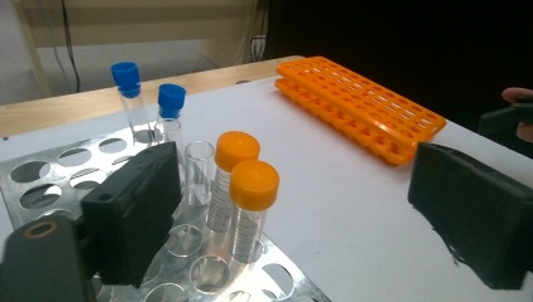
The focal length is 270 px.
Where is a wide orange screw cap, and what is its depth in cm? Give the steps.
Position in the image: (254, 183)
Opposite edges: (250, 209), (258, 160)
Size in the image = √((258 - 250)² + (209 - 160)²) = 50 px
True size ≈ 2.1 cm
Distance = focal length · true size / size in the image = 270 · 2.1 / 50 = 11.3 cm
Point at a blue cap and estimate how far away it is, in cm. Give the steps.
Position in the image: (172, 92)
Opposite edges: (172, 84), (172, 117)
Size in the image = 117 - 84 = 33 px
True size ≈ 2.0 cm
Distance = focal length · true size / size in the image = 270 · 2.0 / 33 = 16.4 cm
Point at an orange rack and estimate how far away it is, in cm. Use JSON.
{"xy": [382, 120], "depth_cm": 35.4}
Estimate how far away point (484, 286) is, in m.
0.24
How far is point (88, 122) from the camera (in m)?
0.32
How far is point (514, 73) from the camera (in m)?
0.80
